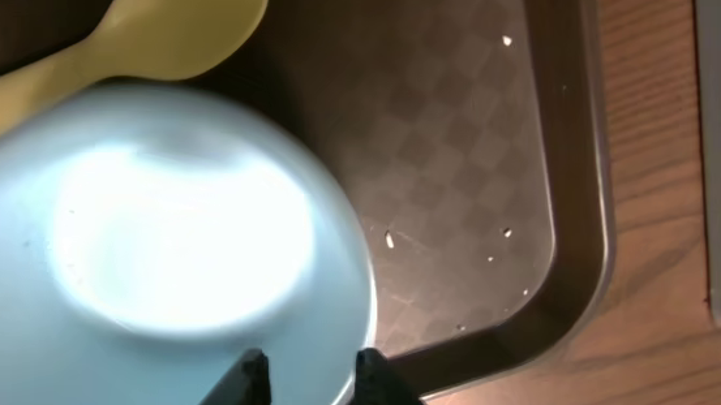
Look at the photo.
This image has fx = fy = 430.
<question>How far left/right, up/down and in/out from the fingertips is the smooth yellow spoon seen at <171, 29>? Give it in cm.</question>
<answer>left by 4.1, up by 6.8 and forward by 7.2</answer>
